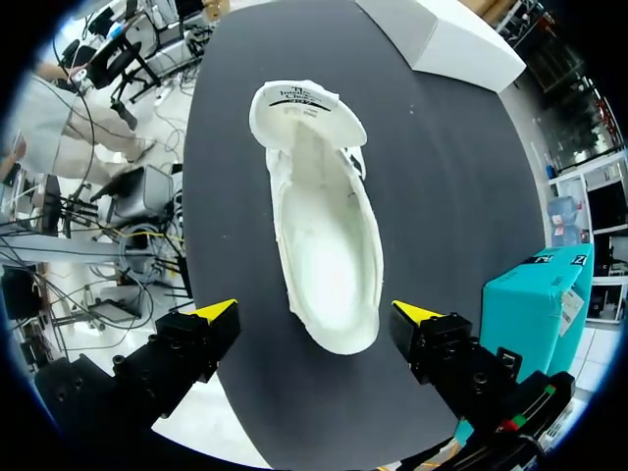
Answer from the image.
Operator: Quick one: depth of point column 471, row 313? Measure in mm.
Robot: 234mm
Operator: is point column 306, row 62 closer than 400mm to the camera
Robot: yep
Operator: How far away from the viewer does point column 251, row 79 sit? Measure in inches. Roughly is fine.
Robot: 10in
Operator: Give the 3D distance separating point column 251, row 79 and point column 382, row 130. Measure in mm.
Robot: 223mm
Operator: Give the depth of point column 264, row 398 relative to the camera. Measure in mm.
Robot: 214mm
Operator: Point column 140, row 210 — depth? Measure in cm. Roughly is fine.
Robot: 67cm
